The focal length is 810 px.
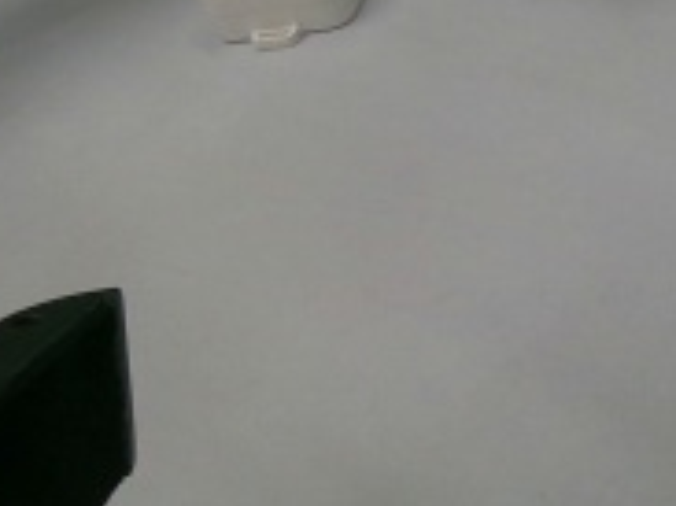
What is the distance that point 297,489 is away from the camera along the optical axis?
203 mm

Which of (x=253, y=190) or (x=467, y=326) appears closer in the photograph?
(x=467, y=326)

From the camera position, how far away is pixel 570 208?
9.30 inches

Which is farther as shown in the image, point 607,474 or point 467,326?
point 467,326

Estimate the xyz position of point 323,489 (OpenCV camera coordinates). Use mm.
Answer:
(-3, 58, 200)

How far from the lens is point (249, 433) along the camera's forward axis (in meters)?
0.219

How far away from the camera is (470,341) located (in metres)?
0.215

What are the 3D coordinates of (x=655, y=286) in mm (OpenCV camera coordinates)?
(85, 9, 207)

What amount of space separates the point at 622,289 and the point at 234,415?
0.111m

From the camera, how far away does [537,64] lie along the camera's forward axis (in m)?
0.290

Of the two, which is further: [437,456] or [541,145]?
[541,145]

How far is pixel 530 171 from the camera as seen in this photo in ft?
0.829

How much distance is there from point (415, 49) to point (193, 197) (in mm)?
105

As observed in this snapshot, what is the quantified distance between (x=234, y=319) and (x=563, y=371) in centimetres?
10.3

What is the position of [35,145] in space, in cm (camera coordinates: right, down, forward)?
(-13.0, -4.7, 36.6)

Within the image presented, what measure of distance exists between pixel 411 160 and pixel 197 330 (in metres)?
0.091

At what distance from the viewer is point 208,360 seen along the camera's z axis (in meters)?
0.243

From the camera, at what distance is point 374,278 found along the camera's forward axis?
0.798 ft

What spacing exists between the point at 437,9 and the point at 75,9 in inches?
8.70

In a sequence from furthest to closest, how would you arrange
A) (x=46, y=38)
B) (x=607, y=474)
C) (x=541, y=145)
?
(x=46, y=38) > (x=541, y=145) > (x=607, y=474)

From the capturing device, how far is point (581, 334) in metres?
0.205

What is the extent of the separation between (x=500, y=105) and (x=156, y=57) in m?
0.182

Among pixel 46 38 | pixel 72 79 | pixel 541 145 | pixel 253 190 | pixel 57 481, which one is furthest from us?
pixel 46 38
